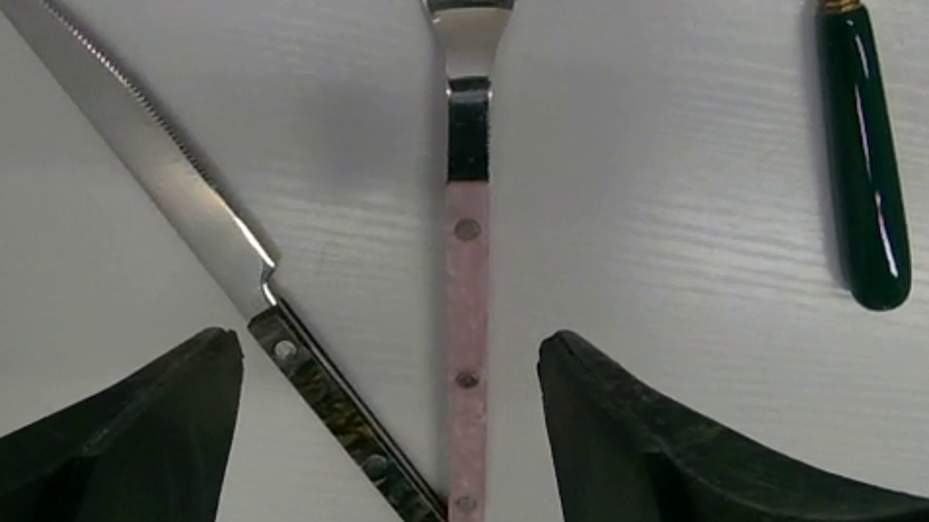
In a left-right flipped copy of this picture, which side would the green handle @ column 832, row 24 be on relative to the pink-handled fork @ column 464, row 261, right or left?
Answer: left
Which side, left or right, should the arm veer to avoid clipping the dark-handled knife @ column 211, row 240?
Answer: right
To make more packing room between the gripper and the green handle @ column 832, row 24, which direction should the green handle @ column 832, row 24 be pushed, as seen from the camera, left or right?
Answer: right
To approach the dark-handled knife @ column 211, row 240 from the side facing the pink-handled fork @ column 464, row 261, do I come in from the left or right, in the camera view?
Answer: right
